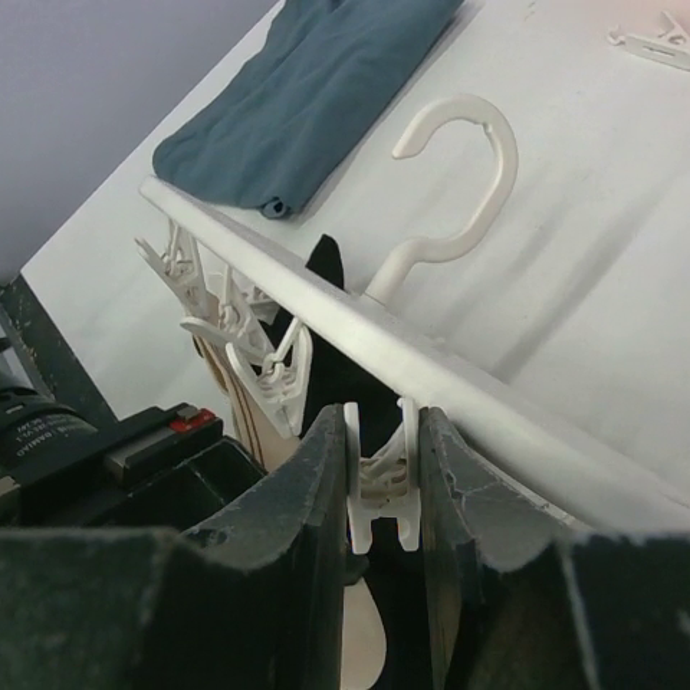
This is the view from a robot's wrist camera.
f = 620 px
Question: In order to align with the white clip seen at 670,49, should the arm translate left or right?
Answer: Right, that's it.

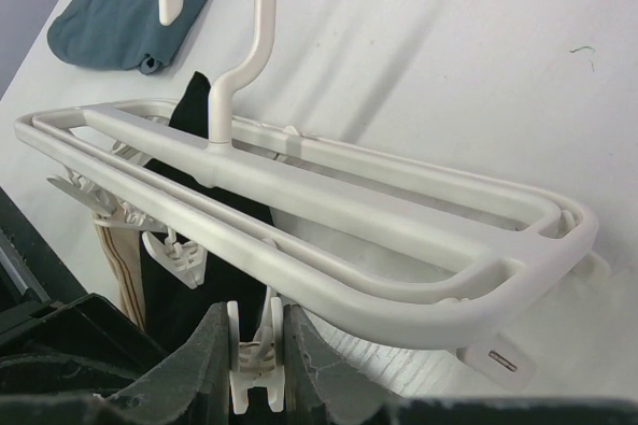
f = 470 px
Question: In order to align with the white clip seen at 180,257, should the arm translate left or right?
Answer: Left, that's it.

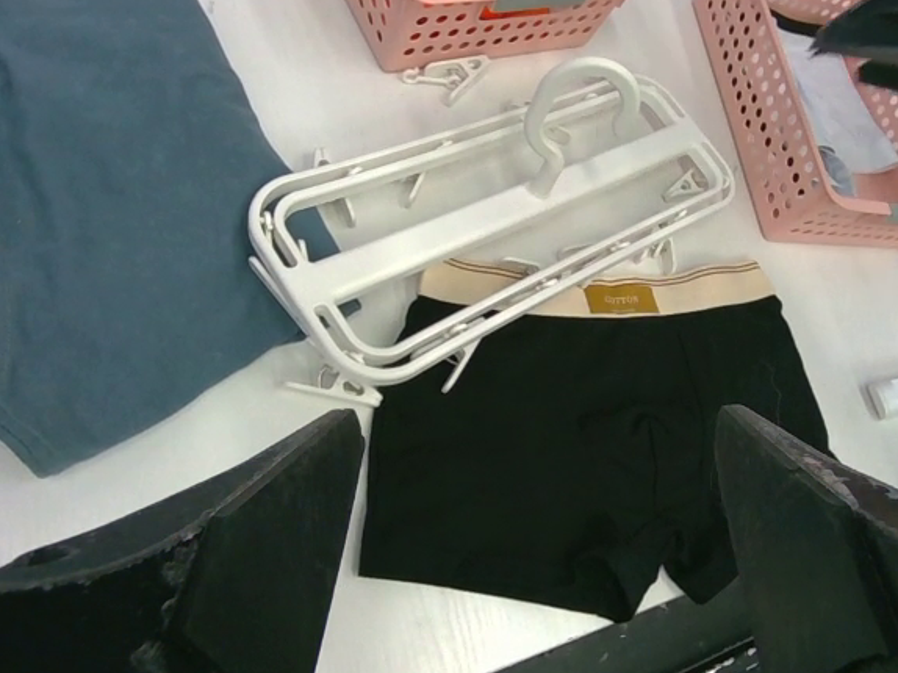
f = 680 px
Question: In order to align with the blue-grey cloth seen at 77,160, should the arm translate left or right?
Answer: Left, that's it.

